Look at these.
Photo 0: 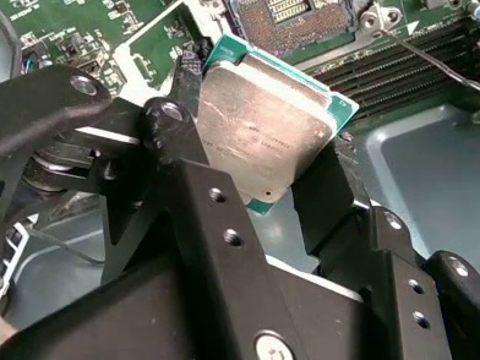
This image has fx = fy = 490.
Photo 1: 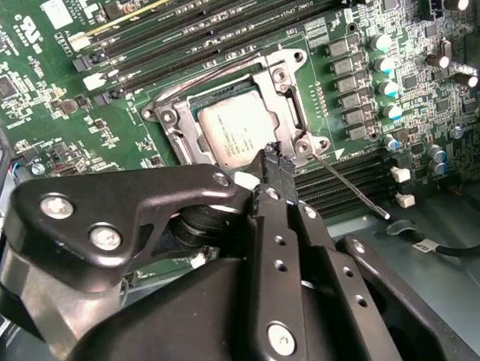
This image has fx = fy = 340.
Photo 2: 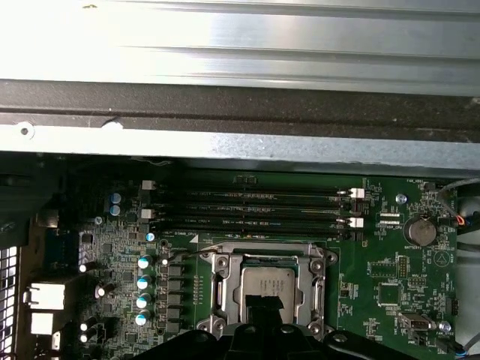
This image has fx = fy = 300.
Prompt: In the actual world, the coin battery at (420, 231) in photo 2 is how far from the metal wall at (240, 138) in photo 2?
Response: It comes to 19.9 centimeters.

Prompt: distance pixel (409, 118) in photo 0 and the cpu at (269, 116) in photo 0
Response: It's about 17.3 centimeters.

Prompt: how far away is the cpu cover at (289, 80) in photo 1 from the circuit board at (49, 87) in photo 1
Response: Just about 14.2 centimeters.

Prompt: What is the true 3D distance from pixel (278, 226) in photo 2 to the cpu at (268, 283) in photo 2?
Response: About 4.2 centimeters apart.

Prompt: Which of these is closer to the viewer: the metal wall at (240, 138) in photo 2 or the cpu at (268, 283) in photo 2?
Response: That would be the metal wall.

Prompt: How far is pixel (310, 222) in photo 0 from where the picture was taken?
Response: 14.2 centimeters, roughly.

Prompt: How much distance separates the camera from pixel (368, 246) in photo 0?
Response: Its depth is about 11.4 centimeters.

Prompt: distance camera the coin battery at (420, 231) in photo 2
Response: 21.7 centimeters from the camera.

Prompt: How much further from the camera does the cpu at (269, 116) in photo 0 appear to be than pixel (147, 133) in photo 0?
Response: It's 2.9 centimeters deeper.

